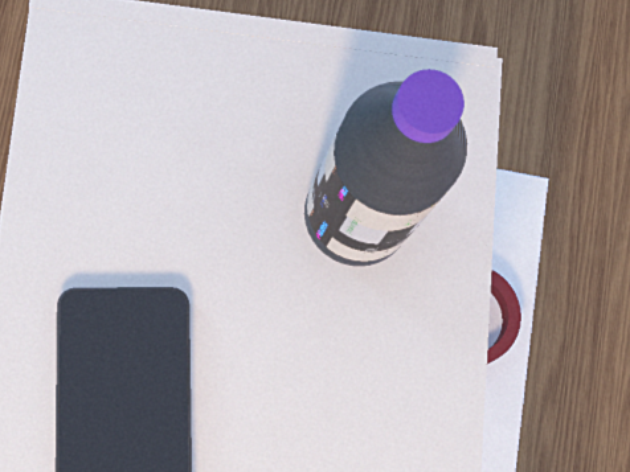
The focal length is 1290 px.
Q1. What's the distance to the phone at (123,427) from the camera position? Give it in centimetres. Number only.
A1. 70.1

Q2. Estimate the camera's range to the bottle at (387,168). Give it in centimetres. Number only.
A2. 60.3

Q3. For the log: distance between the phone at (123,427) and the bottle at (387,168)? Give it in centimetres. Number only.
A3. 21.7

Q4. Estimate, in the real 3D scene, the distance from pixel (242,319) to pixel (262,337). Give it in centimetres. Number only.
A4. 1.5

Q5. So how far away from us is pixel (36,385) in this picture? Give it in centimetres. Number only.
A5. 70.8

